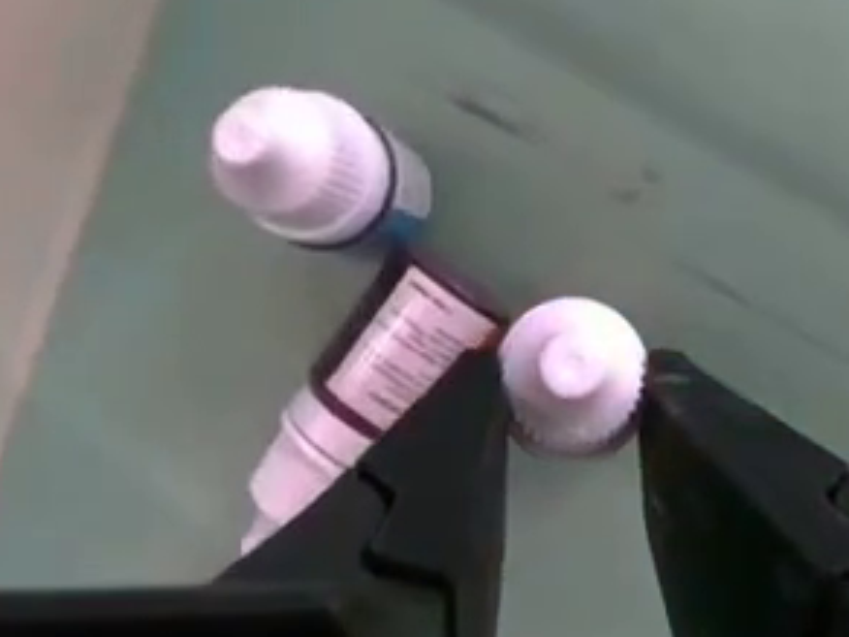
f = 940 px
Width of the white-capped bottle greater than 37 mm? Format: JSON
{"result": false}
